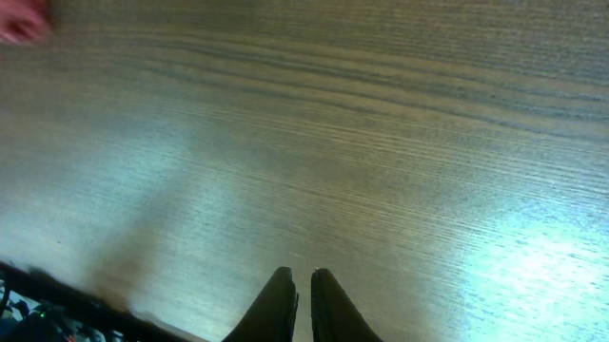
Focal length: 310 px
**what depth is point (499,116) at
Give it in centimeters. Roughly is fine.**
17 cm

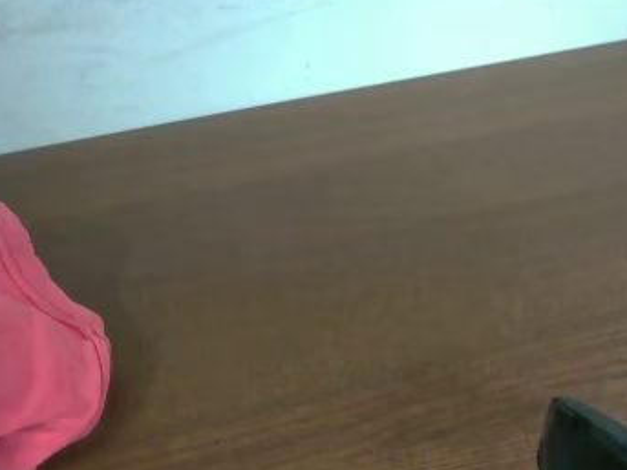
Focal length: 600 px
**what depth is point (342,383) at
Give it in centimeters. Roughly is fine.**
32 cm

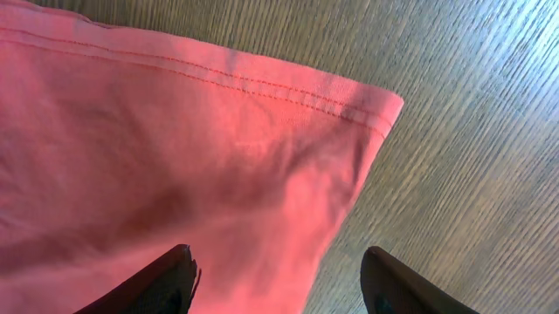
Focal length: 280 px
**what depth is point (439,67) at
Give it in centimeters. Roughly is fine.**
13 cm

